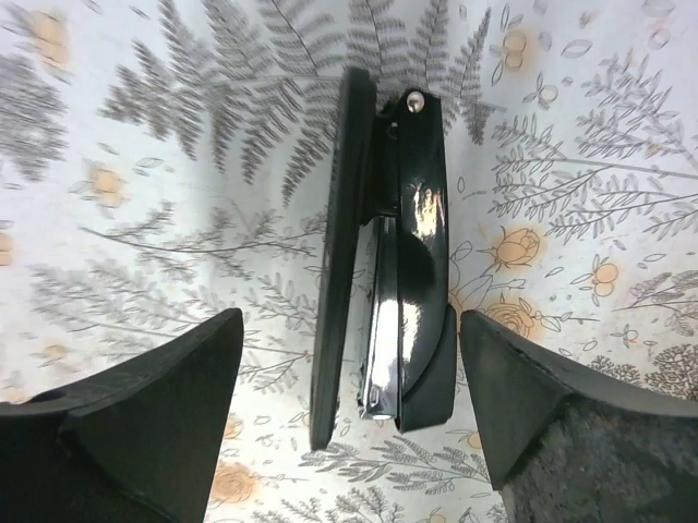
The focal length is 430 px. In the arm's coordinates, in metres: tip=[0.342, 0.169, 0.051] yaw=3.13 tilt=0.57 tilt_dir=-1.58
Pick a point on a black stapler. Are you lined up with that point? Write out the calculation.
Black stapler: pixel (393, 240)
Where the gripper would land: (351, 304)
Error right in the image ≈ 0.016 m
Error up in the image ≈ 0.023 m
Image right, in the arm's axes = (cos(yaw), sin(yaw)) = (cos(3.13), sin(3.13)) = (-1.000, 0.012)
Image up, in the arm's axes = (-sin(yaw), cos(yaw)) = (-0.012, -1.000)
Move = error right × image right + error up × image up = 0.016 × (-1.000, 0.012) + 0.023 × (-0.012, -1.000) = (-0.016, -0.023) m
Goal = tip + move = (0.342, 0.169) + (-0.016, -0.023) = (0.326, 0.146) m
Distance to move = √((-0.016)² + (-0.023)²) = 0.028 m
Lined up (within 0.02 m)? 0.028 ≥ 0.02, so no
